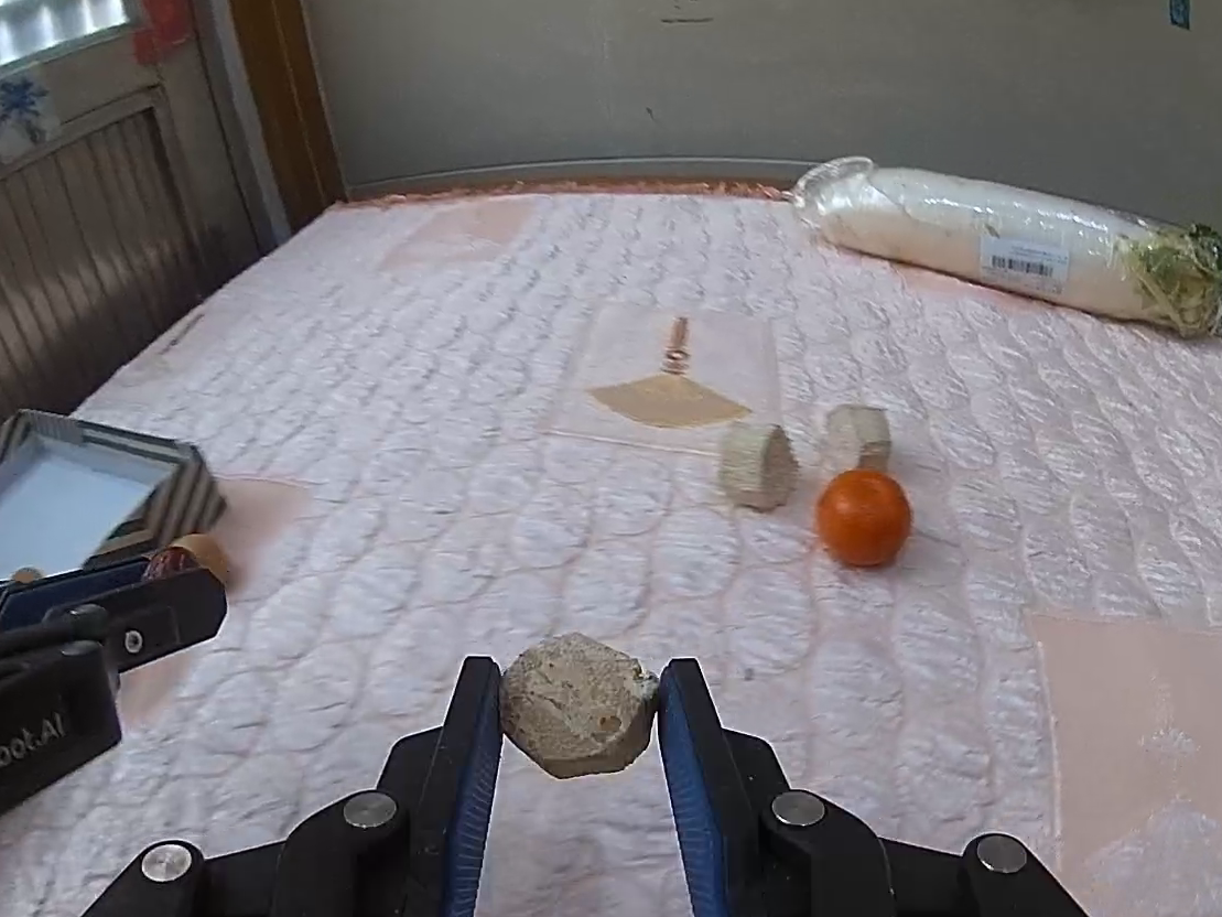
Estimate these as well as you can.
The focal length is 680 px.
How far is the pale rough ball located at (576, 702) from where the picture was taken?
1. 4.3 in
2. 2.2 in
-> 1.
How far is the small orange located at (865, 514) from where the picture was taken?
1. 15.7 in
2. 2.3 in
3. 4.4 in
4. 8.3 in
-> 4.
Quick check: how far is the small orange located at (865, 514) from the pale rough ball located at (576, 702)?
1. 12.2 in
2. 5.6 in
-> 2.
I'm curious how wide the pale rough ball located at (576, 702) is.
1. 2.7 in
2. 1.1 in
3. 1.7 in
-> 2.
